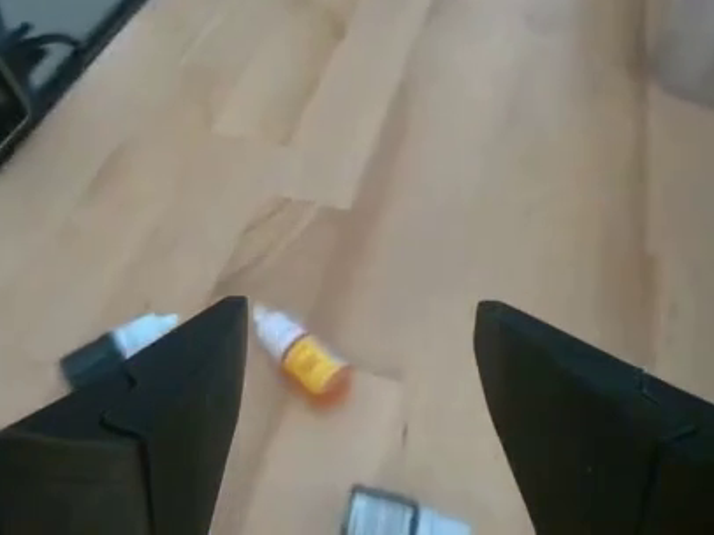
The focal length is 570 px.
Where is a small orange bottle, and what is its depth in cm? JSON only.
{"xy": [313, 366], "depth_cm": 21.9}
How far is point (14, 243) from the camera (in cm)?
28.6
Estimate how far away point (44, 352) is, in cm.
25.0
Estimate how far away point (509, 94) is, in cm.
33.2
